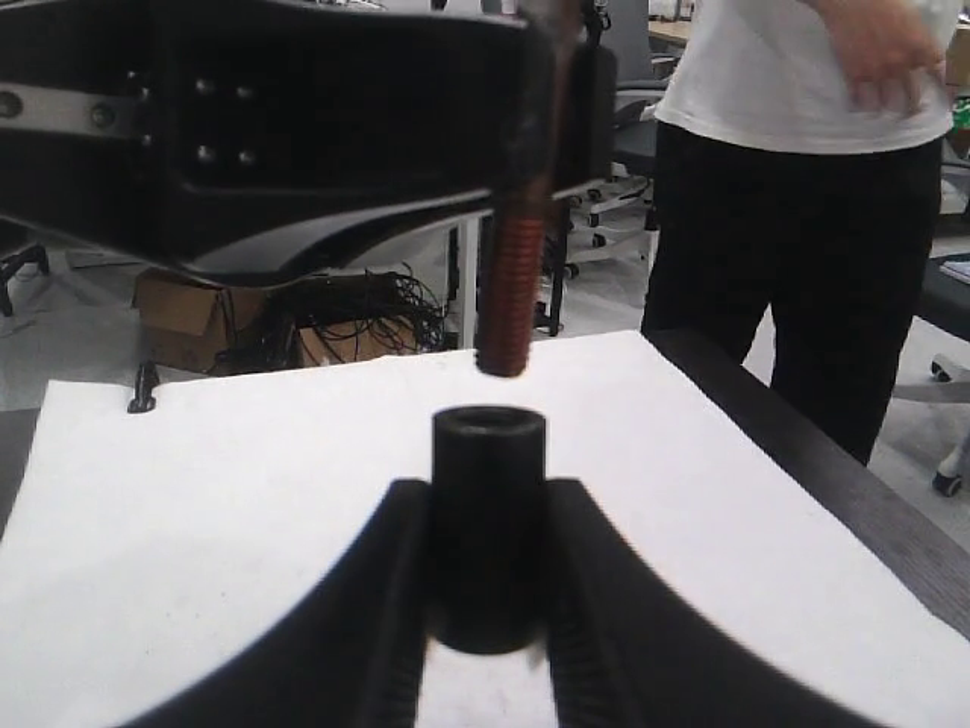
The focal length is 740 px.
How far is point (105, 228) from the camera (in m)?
0.139
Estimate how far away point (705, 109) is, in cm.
88.4
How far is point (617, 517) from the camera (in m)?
0.571
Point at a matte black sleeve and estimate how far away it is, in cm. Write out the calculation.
Position in the image: (488, 457)
Edge pixels: (484, 407), (484, 654)
Size in the image = 654 - 407 = 247 px
Actual size ~ 3.5 cm
Distance = focal length * actual size / size in the image = 740 * 3.5 / 247 = 10.5 cm
